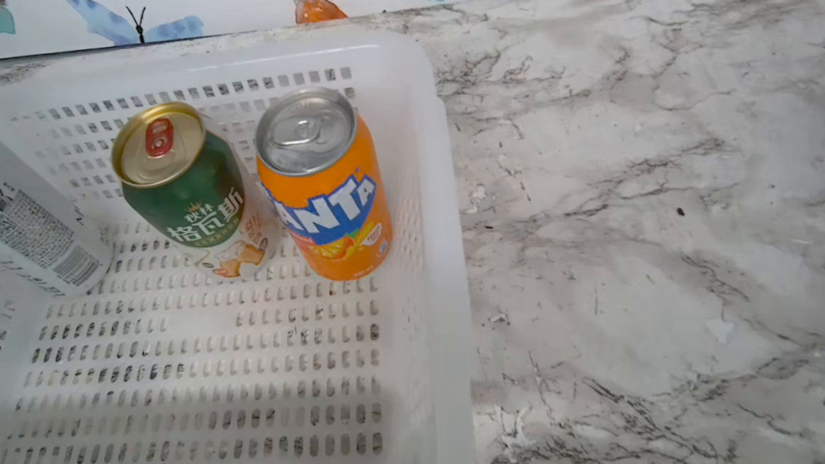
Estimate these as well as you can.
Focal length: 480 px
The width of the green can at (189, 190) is 58 mm.
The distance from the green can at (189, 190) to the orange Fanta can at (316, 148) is 72 mm.
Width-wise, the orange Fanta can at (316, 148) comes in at 57 mm.
